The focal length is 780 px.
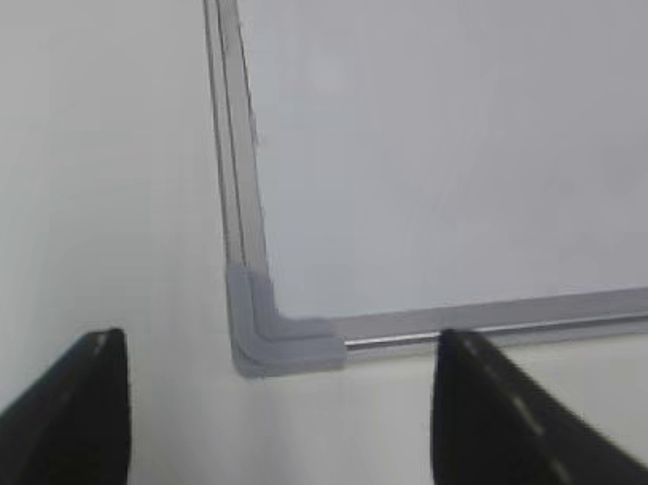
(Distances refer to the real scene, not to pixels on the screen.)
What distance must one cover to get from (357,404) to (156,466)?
0.086 m

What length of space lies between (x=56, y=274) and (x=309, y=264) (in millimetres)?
117

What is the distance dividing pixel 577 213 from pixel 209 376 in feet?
0.604

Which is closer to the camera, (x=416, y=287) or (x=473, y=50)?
(x=416, y=287)

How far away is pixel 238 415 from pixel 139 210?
0.109 metres

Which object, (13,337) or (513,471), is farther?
(13,337)

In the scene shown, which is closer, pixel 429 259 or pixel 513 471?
pixel 513 471

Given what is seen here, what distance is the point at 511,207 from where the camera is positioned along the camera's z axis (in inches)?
14.82

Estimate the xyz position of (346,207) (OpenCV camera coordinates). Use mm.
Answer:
(10, -17, 372)

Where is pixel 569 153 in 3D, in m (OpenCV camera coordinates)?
(0.118, -0.044, 0.391)

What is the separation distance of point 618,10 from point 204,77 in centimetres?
22.6

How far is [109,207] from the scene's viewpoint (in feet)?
1.215

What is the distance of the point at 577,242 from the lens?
37.0 cm

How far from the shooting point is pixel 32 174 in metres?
0.376

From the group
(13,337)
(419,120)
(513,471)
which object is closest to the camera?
(513,471)

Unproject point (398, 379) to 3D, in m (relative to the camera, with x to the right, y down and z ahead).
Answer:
(0.031, 0.057, 0.341)

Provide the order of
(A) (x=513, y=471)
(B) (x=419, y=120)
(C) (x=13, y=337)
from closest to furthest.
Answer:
(A) (x=513, y=471), (C) (x=13, y=337), (B) (x=419, y=120)

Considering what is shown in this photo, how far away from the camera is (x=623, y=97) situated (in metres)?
0.407

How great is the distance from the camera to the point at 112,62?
40.8 centimetres

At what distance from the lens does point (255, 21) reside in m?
0.420

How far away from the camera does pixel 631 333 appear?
14.03 inches

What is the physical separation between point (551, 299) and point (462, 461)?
0.259 m

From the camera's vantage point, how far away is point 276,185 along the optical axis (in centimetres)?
37.6
